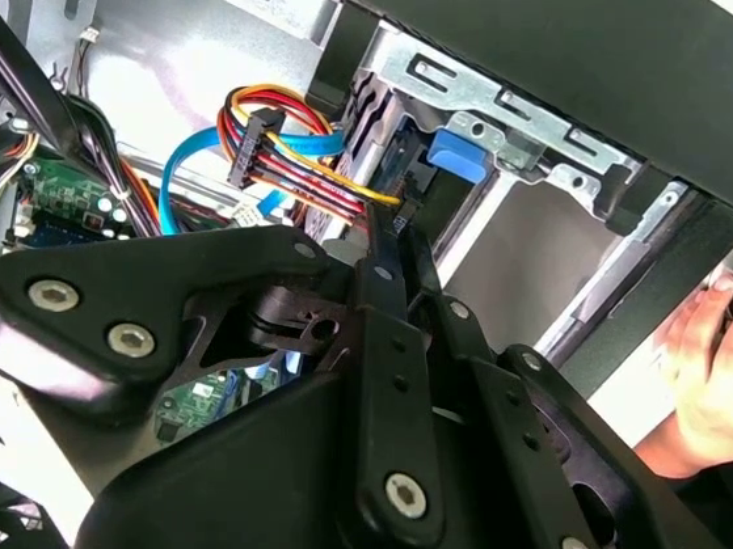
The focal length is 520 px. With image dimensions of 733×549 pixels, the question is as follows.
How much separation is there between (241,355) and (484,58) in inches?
3.45

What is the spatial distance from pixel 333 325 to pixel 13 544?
33.8cm

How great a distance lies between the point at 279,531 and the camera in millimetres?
60

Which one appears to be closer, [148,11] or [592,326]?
[592,326]

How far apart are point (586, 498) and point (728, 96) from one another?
10.3 cm

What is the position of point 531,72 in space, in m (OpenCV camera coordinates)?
(0.039, -0.048, 0.124)

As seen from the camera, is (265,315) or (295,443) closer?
(295,443)

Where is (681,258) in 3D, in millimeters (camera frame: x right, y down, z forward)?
(92, -5, 154)

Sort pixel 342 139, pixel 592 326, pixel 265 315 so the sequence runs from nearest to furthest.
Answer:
pixel 265 315, pixel 592 326, pixel 342 139

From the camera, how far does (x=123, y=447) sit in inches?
2.67

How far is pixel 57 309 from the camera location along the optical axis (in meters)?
0.068

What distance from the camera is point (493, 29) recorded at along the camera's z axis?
0.119 meters

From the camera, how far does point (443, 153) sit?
0.472 ft

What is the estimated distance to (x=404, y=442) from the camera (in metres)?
0.072

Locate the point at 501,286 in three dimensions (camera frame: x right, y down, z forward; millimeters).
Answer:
(66, 6, 256)

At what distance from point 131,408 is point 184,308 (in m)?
0.019

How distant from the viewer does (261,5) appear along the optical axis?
116mm

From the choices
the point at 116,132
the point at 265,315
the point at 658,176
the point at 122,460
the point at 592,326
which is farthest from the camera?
the point at 116,132

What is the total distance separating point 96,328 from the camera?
0.225ft

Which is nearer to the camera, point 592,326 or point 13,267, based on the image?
point 13,267

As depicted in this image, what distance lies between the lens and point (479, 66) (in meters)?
0.125

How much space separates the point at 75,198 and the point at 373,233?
0.771 ft

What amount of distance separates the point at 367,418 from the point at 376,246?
0.064 m
